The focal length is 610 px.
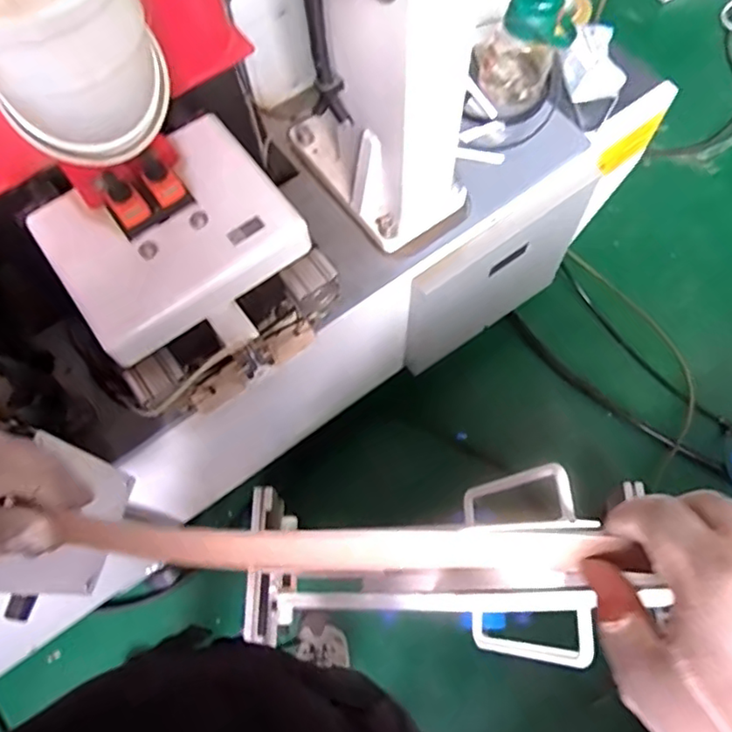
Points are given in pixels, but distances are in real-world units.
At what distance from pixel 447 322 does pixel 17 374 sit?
84.2 cm

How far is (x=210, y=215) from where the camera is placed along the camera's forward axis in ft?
2.37

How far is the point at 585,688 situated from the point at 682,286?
1039mm

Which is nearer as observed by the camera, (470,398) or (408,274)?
(408,274)

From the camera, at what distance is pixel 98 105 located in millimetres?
393

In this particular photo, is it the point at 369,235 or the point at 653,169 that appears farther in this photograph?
the point at 653,169

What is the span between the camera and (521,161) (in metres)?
1.04

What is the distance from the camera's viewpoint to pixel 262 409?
1073mm

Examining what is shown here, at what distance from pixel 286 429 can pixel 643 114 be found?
907mm

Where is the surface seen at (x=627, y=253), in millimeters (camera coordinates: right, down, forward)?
(719, -308, 1663)

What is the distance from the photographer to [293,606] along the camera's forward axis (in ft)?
3.54

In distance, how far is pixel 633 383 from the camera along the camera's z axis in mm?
1481

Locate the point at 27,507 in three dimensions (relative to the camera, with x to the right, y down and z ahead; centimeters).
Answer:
(-18.8, 7.9, 33.6)

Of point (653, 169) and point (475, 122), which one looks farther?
point (653, 169)

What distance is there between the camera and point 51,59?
347 millimetres

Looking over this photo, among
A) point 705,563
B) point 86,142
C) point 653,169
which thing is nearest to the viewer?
point 705,563

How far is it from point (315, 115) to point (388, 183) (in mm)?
192

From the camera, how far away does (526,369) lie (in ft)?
4.71

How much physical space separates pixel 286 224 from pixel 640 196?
53.82 inches

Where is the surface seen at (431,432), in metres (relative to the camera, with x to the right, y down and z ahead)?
(0.163, 0.165, 1.498)

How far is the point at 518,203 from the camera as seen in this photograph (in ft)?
3.46

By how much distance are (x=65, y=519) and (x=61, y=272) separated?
17.72 inches

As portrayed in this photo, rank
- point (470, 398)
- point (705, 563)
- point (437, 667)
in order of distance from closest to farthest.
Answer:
point (705, 563), point (437, 667), point (470, 398)
